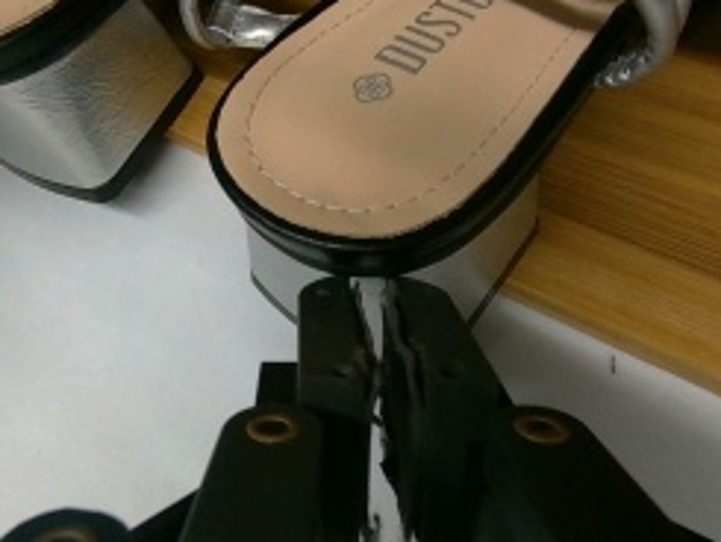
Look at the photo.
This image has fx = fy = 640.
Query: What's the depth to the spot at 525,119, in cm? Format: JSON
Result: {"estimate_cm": 9.1}
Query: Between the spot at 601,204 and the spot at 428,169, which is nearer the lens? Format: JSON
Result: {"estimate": "spot at 428,169"}
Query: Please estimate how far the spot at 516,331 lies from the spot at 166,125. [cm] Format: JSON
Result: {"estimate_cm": 10.8}
